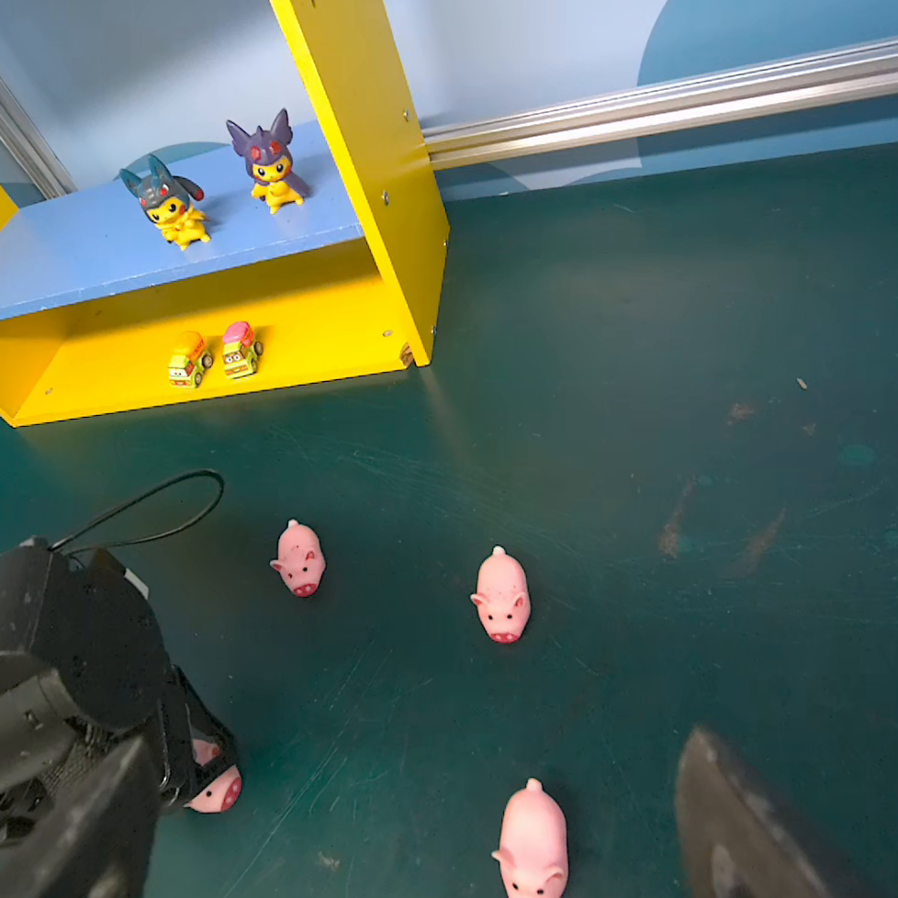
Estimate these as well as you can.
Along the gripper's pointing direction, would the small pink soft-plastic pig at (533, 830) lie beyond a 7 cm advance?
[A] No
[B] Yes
[B]
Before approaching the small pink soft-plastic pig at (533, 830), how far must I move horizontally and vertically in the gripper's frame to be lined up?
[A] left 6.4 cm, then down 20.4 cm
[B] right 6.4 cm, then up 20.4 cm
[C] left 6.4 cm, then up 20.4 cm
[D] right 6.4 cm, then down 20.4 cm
[D]
